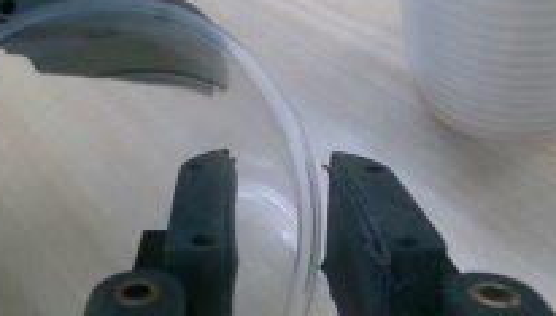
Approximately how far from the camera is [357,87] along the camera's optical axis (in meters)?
0.216

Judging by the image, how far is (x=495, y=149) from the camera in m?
0.190

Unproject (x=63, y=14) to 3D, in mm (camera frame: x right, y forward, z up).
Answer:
(-32, 84, 21)

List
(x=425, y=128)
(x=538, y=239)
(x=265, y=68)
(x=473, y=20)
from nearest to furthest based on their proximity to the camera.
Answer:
(x=473, y=20) → (x=538, y=239) → (x=425, y=128) → (x=265, y=68)

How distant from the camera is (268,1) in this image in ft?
0.815

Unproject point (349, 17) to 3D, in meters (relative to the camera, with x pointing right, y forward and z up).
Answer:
(0.027, 0.232, 0.055)

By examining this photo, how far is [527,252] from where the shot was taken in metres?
0.172

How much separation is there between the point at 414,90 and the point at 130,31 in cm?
13.2

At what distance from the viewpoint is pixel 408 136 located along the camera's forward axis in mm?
200

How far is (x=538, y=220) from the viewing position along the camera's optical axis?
176mm

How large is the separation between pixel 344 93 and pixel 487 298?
0.149m

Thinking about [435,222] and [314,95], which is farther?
[314,95]

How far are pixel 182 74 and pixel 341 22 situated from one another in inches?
5.37

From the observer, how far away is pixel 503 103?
17.6cm

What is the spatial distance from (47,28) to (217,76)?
3.1 centimetres

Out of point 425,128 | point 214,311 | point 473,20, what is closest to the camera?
point 214,311

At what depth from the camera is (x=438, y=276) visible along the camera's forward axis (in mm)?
77

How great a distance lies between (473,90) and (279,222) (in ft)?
0.236

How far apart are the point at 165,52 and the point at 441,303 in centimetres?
6.2

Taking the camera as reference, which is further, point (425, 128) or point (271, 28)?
point (271, 28)

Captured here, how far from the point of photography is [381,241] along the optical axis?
0.079 metres

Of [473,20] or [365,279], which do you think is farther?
[473,20]

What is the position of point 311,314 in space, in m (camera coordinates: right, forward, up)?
(0.010, 0.179, -0.047)
